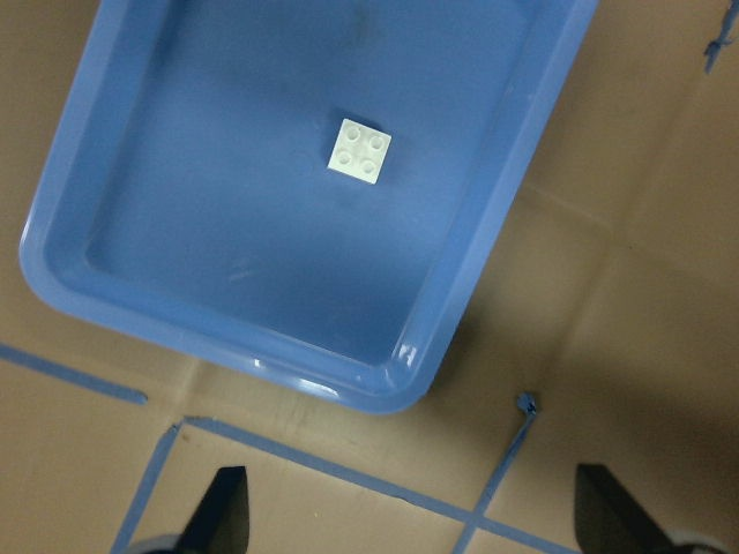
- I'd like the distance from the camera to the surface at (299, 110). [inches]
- Roughly 14.6 in from the viewpoint.
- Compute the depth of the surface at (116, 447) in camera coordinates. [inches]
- Depth: 15.6 in.
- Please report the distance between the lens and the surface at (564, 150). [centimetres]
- It's about 40.8 cm away.
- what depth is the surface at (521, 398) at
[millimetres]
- Approximately 438 mm.
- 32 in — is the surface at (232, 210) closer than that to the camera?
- Yep.
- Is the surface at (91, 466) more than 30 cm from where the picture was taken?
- Yep.
